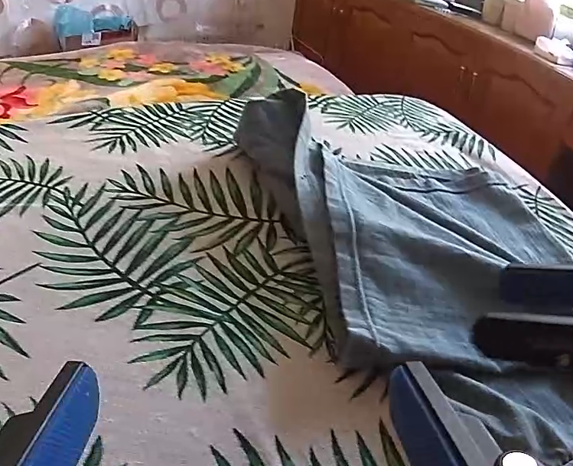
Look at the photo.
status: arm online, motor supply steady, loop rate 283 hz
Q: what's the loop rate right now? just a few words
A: 283 hz
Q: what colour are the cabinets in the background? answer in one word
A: brown
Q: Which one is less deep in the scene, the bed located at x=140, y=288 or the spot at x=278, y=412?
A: spot at x=278, y=412
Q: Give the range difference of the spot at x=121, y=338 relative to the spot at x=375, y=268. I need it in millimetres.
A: -32
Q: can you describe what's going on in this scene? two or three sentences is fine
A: a crumpled blue-grey piece of fabric, maybe a garment, is lying on a surface covered with a leaf-patterned cloth. behind it there's a bright flowery fabric, and a row of cabinets runs along the right with some things on top. parts of gripper fingers show at the bottom and right edges.
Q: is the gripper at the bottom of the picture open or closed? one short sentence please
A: it's open, with a gap between its two fingers.
